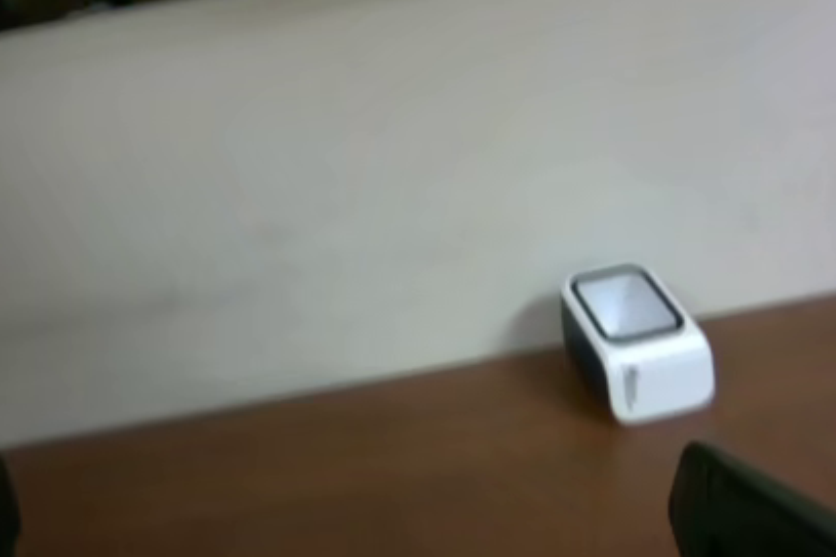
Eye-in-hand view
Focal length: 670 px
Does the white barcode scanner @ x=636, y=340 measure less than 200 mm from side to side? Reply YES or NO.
YES.
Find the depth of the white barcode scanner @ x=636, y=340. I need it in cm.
54.2 cm from the camera.
